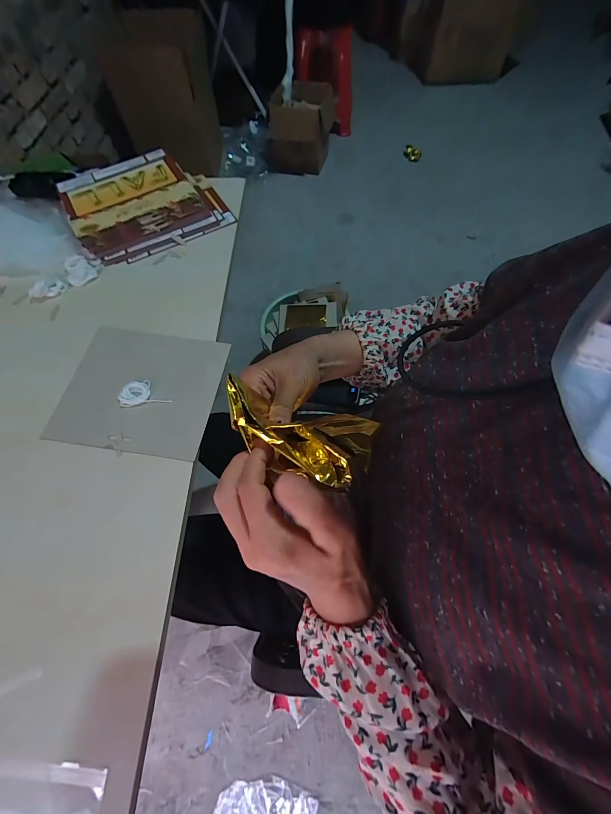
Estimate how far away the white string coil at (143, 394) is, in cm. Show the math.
Edges: (119, 404), (170, 398)
Real span: about 6.5 cm
Span in pixels = sqrt((170 - 119)^2 + (404 - 398)^2) = 51 px
Focal length: about 310 px
Depth = focal length * real span / span in pixels = 310 * 6.5 / 51 = 39.5 cm
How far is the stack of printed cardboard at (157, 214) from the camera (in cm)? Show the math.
Edges: (73, 234), (208, 182)
Real span: about 24.0 cm
Span in pixels = sqrt((208 - 73)^2 + (234 - 182)^2) = 145 px
Depth = focal length * real span / span in pixels = 310 * 24.0 / 145 = 51.3 cm
